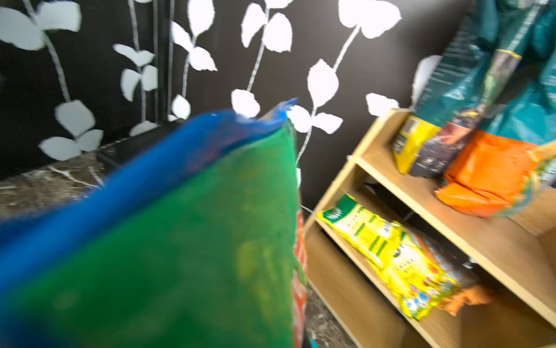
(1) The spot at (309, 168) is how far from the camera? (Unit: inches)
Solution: ~25.0 in
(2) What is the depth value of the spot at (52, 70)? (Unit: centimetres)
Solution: ~42.7 cm
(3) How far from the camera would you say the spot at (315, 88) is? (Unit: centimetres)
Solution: ~52.6 cm
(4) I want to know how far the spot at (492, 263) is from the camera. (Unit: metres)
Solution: ~0.247 m
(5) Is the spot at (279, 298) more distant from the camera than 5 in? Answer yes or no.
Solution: No
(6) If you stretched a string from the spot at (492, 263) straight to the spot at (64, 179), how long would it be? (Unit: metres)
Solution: ~0.796 m
